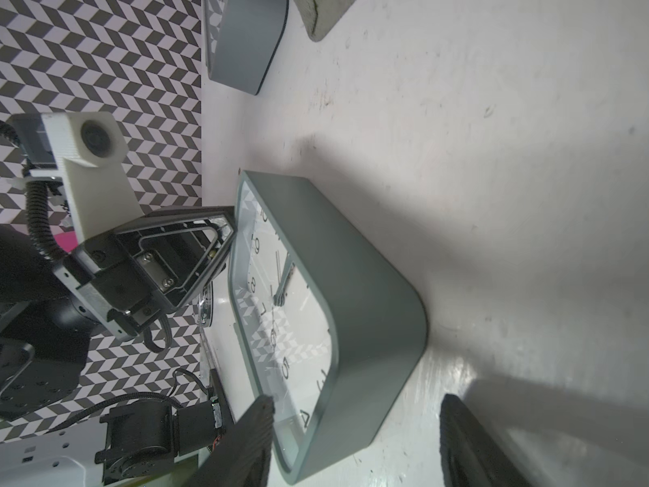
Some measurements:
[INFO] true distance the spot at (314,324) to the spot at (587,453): 0.097 metres
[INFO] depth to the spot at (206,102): 0.495 metres
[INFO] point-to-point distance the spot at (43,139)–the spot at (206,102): 0.350 metres
